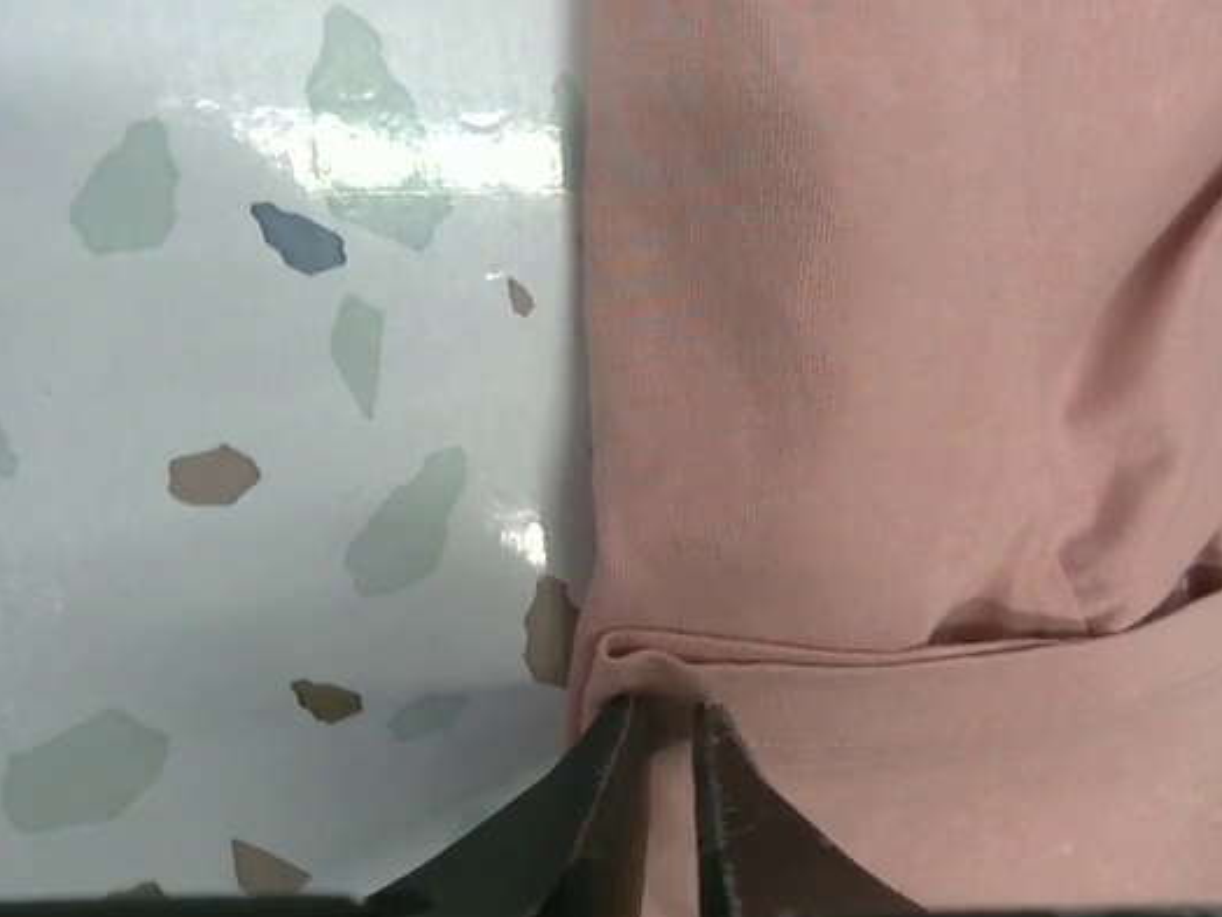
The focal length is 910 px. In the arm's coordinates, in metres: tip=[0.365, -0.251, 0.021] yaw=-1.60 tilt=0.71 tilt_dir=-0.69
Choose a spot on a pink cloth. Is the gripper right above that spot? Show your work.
Pink cloth: pixel (1013, 316)
Going straight down, the gripper lands at: (648, 698)
Gap right in the picture ~ 0.067 m
Gap up in the picture ~ 0.063 m
Picture right, in the arm's axes = (cos(yaw), sin(yaw)) = (cos(-1.60), sin(-1.60)) = (-0.029, -1.000)
Picture up, in the arm's axes = (-sin(yaw), cos(yaw)) = (1.000, -0.029)
Move = gap right * picture right + gap up * picture up = 0.067 * (-0.029, -1.000) + 0.063 * (1.000, -0.029) = (0.061, -0.069) m
Goal = tip + move = (0.365, -0.251) + (0.061, -0.069) = (0.426, -0.320) m
Length of the move = sqrt(0.061**2 + (-0.069)**2) = 0.092 m
Lined up (within 0.02 m)? 0.092 >= 0.02, so no
